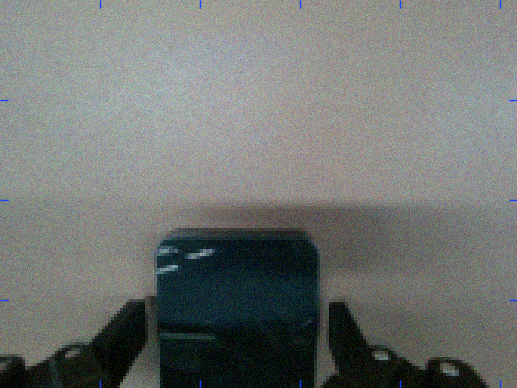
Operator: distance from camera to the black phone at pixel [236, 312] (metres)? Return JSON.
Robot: {"estimate_m": 0.140}
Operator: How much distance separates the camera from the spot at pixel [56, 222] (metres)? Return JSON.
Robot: {"estimate_m": 0.150}
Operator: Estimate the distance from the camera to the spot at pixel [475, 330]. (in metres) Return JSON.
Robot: {"estimate_m": 0.153}
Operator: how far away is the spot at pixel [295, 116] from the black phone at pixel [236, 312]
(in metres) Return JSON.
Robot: {"estimate_m": 0.093}
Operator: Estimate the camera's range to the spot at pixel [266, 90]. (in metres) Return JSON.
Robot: {"estimate_m": 0.144}
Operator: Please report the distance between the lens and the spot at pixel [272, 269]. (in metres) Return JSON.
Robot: {"estimate_m": 0.138}
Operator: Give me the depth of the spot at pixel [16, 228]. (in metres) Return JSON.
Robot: {"estimate_m": 0.150}
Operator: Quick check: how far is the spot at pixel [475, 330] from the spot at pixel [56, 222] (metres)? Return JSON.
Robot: {"estimate_m": 0.212}
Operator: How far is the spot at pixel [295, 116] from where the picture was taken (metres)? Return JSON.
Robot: {"estimate_m": 0.144}
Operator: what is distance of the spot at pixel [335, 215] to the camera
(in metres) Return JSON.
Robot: {"estimate_m": 0.148}
